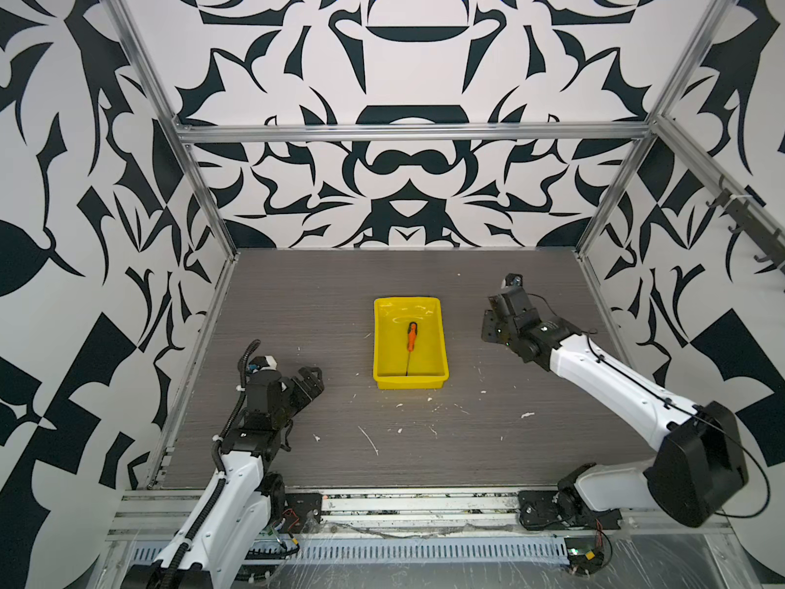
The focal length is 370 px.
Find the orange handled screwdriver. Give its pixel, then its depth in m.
(412, 330), 1.007 m
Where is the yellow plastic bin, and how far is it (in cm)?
(410, 352), 98.3 cm
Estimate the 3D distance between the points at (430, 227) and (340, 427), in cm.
67.7
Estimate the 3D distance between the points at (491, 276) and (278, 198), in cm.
71.1
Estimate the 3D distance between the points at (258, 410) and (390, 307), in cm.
49.5
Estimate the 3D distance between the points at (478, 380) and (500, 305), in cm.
34.8
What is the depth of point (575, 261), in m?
1.235
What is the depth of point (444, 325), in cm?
96.5
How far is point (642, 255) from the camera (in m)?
0.993
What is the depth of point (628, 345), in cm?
105.5
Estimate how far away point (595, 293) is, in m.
1.181
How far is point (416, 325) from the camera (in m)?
1.025
